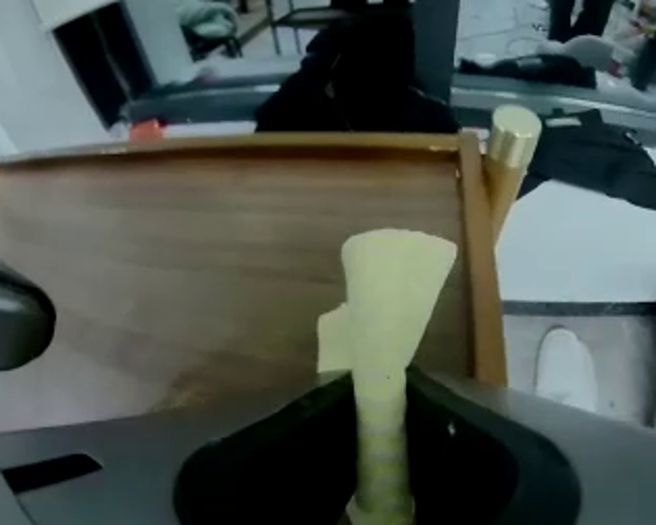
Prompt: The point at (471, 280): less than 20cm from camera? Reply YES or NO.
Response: YES

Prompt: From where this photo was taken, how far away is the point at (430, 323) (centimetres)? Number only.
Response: 13.3

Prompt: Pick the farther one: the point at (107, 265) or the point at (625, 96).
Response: point at (625, 96)

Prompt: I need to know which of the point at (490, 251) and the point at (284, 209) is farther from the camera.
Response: point at (284, 209)

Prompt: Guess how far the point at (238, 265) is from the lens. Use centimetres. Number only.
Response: 17.3

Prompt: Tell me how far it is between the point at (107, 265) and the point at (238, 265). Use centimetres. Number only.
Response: 10.1

